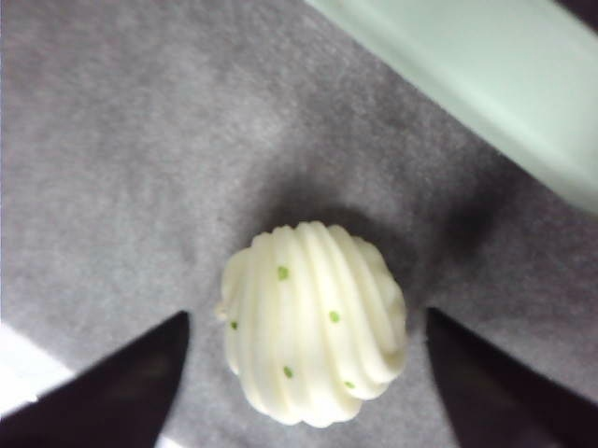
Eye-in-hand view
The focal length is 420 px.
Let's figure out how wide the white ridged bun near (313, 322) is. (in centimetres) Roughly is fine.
roughly 5 centimetres
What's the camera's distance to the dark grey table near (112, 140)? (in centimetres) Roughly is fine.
roughly 13 centimetres
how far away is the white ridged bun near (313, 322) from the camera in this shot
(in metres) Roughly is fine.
roughly 0.10 metres
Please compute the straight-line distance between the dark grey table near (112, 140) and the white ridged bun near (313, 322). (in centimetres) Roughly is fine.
roughly 8 centimetres
